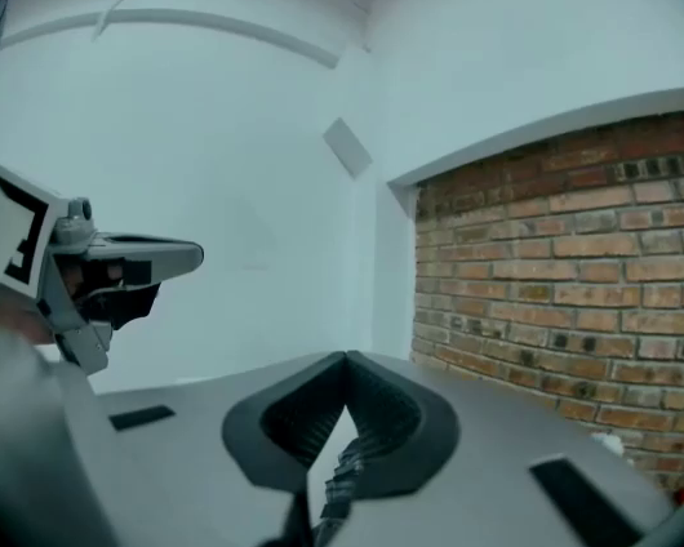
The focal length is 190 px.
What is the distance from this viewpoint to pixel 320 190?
72.6 centimetres

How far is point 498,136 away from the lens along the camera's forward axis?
348 mm

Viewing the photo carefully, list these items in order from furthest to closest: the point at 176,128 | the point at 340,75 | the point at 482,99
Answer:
the point at 340,75 → the point at 176,128 → the point at 482,99

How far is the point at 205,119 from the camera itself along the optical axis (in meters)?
0.473

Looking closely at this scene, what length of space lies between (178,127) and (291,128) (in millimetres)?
421

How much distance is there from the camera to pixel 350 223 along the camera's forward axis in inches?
31.35

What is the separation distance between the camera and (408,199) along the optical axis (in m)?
0.758

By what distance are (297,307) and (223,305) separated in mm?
251

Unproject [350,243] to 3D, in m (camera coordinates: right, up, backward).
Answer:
(0.035, 0.125, -0.793)

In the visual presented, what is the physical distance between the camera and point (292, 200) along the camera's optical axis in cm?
67.0

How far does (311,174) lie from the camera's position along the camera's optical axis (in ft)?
2.309

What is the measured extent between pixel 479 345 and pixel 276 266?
716 millimetres

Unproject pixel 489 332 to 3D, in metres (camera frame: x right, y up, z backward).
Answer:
(0.450, -0.188, -0.509)

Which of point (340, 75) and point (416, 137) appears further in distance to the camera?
point (340, 75)

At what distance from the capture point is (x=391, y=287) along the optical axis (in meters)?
0.727

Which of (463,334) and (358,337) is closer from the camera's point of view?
(463,334)

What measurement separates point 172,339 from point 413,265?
89.4cm
